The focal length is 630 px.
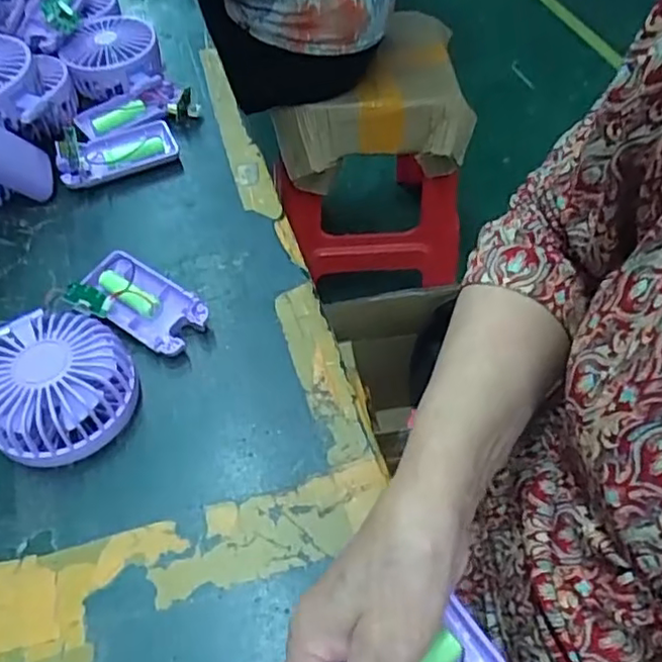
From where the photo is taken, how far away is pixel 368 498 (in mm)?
355

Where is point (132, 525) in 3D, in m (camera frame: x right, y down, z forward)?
(-0.108, 0.106, 0.351)

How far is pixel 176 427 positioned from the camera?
1.262ft

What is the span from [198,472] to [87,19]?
1.528 feet

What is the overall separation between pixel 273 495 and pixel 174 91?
396 mm

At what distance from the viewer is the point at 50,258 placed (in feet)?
1.547

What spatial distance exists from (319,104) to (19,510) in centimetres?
84.2

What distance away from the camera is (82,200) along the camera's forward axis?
19.83 inches

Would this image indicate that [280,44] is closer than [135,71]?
No

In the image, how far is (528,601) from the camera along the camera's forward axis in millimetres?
356

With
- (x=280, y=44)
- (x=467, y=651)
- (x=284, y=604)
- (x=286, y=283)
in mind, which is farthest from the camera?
(x=280, y=44)

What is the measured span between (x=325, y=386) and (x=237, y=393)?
55 mm

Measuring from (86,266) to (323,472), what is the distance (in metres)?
0.235

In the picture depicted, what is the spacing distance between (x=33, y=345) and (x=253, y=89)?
2.397ft

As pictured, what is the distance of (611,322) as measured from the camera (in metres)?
0.273

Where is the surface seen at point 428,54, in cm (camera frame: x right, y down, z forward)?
(17.8, -50.9, 114.0)

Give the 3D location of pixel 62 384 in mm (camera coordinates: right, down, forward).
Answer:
(-150, 30, 353)

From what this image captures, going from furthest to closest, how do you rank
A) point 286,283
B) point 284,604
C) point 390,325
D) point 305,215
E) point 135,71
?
point 305,215, point 390,325, point 135,71, point 286,283, point 284,604

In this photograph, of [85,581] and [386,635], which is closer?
[386,635]

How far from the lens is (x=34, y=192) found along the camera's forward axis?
491 mm

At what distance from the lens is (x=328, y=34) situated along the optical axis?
2.909ft

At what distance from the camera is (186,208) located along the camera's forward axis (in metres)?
0.493

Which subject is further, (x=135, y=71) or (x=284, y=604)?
(x=135, y=71)
